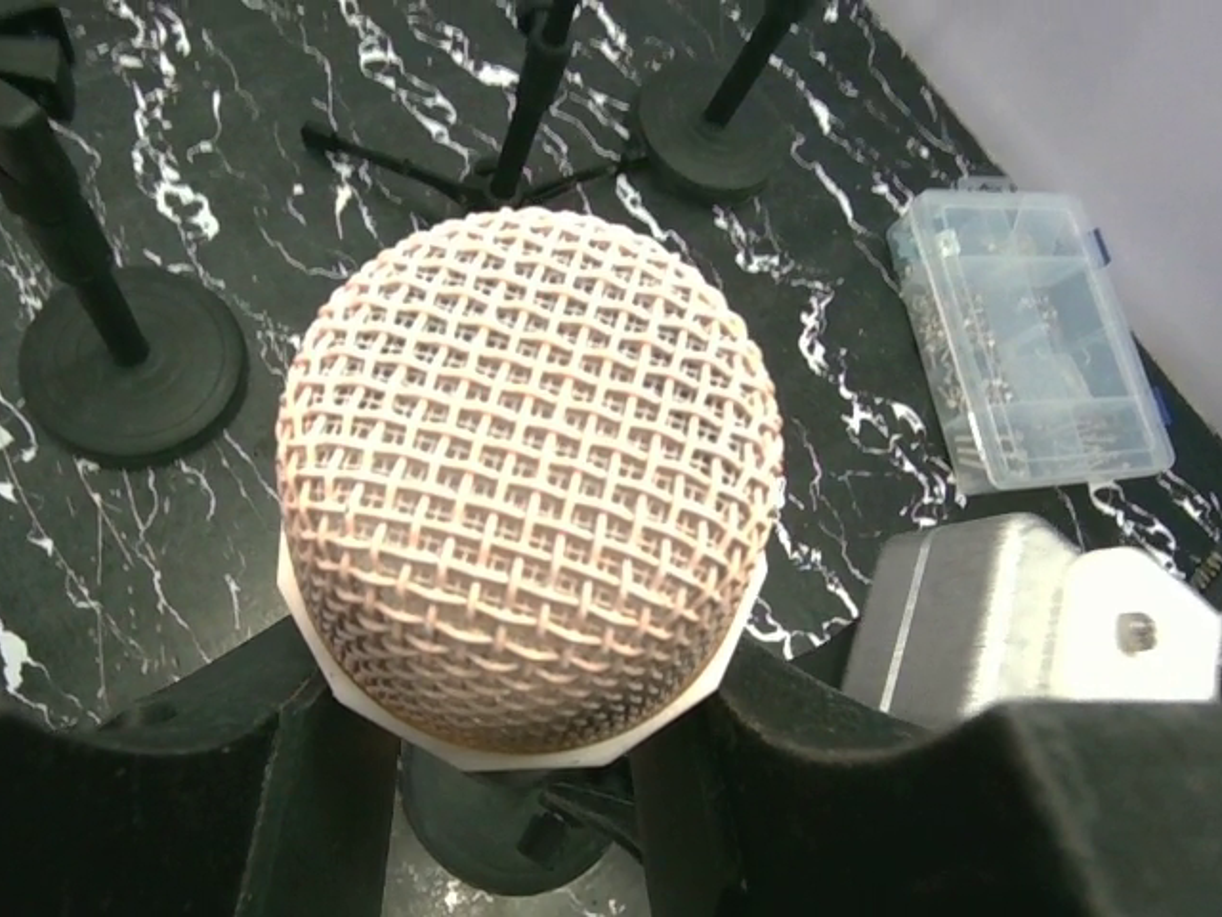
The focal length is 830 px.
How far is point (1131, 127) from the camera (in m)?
0.573
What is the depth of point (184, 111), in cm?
48.0
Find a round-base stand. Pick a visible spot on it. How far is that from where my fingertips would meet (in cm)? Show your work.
Where the fingertips would meet: at (515, 565), depth ≈ 14.9 cm
Round-base stand: at (130, 415), depth ≈ 40.6 cm
Ahead = object depth - fingertip depth = 40.6 - 14.9 = 25.7 cm
Right of the fingertips ≈ -19.5 cm
Down from the fingertips ≈ -4.3 cm
Total distance = √(ahead² + right² + down²) = √(25.7² + (-19.5)² + (-4.3)²) = 32.5 cm
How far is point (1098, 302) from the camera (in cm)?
55.3
